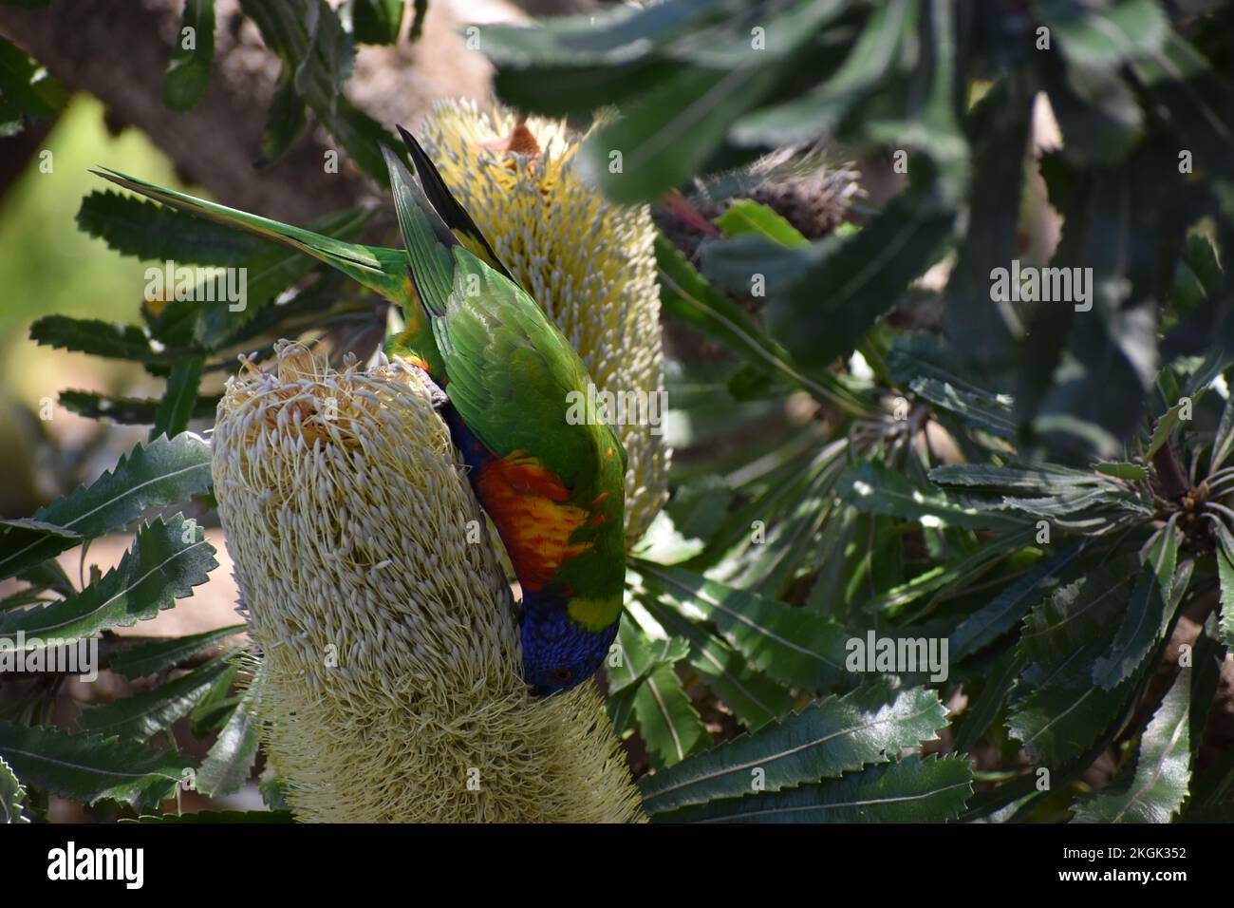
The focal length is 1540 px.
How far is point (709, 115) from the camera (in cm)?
32.6
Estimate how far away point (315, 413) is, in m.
0.44
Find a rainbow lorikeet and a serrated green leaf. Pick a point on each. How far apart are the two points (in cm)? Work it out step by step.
Rainbow lorikeet: pixel (521, 434), depth ≈ 48.7 cm
Serrated green leaf: pixel (855, 796), depth ≈ 50.2 cm
Gap in the image plane ≈ 16.0 cm
Depth gap = 50.2 - 48.7 = 1.5 cm
Straight-line distance = √(gap in the image plane² + depth gap²) = √(16.0² + 1.5²) = 16.1 cm
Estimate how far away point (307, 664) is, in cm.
45.1
